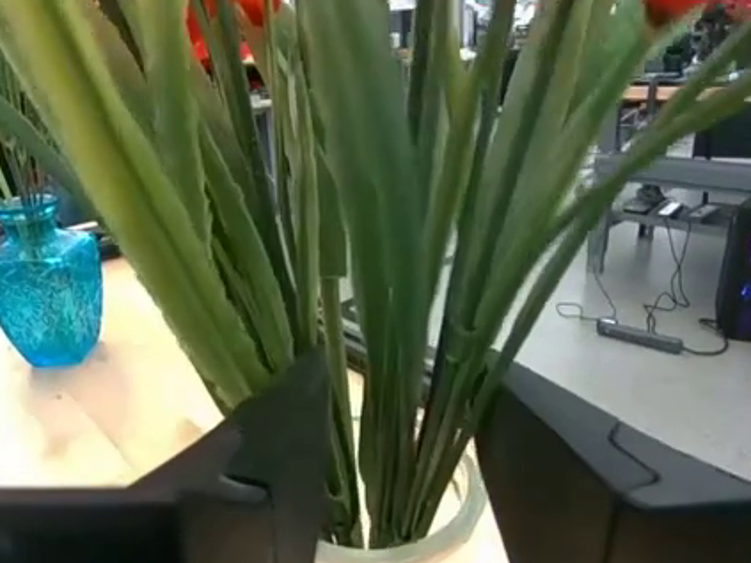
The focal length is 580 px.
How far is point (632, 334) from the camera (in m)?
2.13
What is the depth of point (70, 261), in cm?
42.4
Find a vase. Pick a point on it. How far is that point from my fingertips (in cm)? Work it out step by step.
Where the fingertips would meet: pixel (404, 366), depth ≈ 10.9 cm
Vase: pixel (39, 272), depth ≈ 41.4 cm
Ahead = object depth − fingertip depth = 41.4 − 10.9 = 30.5 cm
Right of the fingertips ≈ -23.4 cm
Down from the fingertips ≈ -1.6 cm
Total distance = √(ahead² + right² + down²) = √(30.5² + (-23.4)² + (-1.6)²) = 38.5 cm
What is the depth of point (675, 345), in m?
2.05
